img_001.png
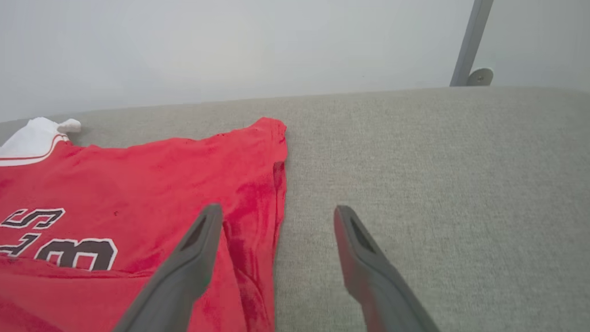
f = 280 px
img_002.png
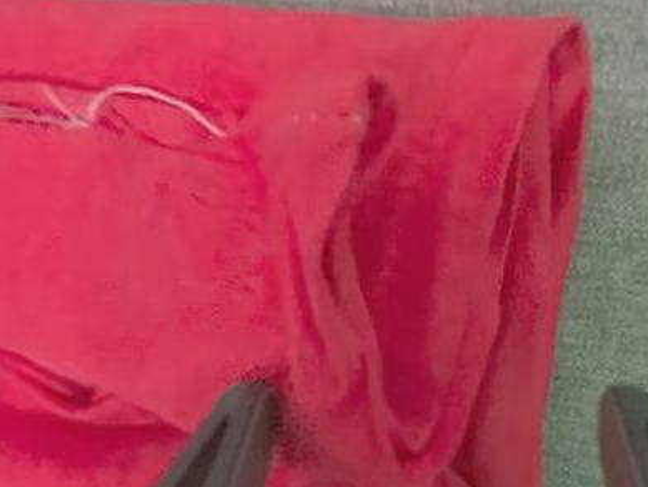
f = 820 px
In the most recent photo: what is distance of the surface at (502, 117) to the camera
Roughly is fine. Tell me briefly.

Roughly 10 cm from the viewpoint.

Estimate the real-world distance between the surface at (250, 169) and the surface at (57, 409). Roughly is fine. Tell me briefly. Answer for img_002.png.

Approximately 5 cm.

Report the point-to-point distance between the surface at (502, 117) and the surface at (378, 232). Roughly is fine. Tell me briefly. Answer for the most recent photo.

roughly 2 cm

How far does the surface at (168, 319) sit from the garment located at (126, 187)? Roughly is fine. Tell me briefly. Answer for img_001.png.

About 25 cm, straight-line.

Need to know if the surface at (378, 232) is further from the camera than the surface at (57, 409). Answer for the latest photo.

No

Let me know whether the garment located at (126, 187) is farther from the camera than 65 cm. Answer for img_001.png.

No

